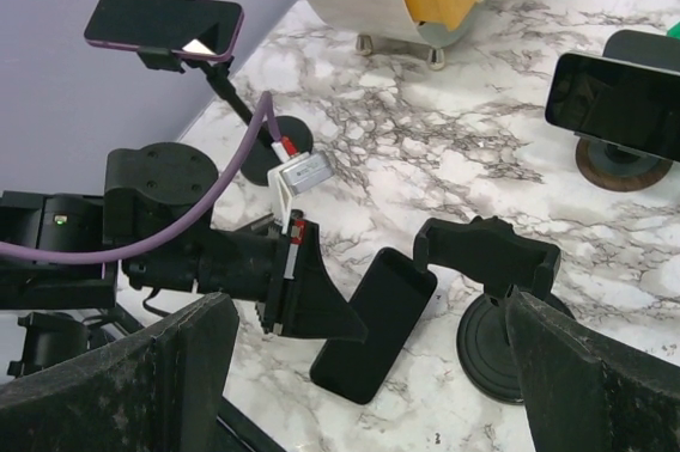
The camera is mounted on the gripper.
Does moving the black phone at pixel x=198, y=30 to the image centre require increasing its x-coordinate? yes
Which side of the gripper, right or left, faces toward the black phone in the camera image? left
